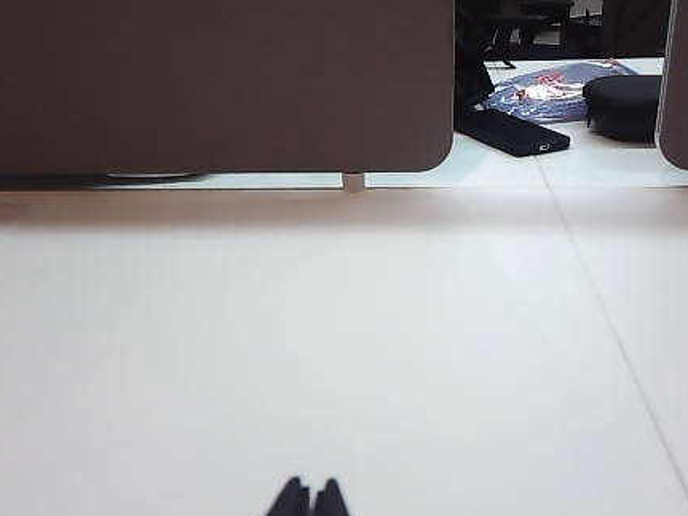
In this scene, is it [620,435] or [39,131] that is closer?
[620,435]

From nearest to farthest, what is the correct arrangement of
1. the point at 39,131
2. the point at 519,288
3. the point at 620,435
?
the point at 620,435, the point at 519,288, the point at 39,131

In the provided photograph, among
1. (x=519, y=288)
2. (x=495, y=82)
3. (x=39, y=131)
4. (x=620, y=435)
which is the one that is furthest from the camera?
(x=495, y=82)

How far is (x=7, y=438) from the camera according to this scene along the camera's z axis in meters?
0.416

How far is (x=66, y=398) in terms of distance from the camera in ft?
1.473

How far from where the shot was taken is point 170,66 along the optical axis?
0.708m

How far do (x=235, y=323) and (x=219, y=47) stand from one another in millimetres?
305

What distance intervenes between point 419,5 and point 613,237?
0.894 ft

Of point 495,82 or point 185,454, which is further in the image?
point 495,82

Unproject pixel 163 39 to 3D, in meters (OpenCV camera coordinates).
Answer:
(-0.171, -0.209, 0.696)

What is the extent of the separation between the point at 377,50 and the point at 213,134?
0.620ft

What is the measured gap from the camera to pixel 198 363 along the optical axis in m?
0.475

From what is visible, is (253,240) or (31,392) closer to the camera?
(31,392)

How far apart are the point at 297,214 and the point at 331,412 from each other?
31.5cm

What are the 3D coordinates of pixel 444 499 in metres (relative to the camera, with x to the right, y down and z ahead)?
(0.049, 0.116, 0.354)

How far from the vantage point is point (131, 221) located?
709mm

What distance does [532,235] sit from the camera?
63.5cm

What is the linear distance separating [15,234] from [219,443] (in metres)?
0.394

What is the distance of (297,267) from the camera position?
59.8cm

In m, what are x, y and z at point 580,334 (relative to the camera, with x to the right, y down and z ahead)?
(0.159, 0.052, 0.483)

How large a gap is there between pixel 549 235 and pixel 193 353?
1.074 ft

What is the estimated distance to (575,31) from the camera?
3.639m

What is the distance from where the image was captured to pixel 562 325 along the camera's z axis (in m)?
0.495
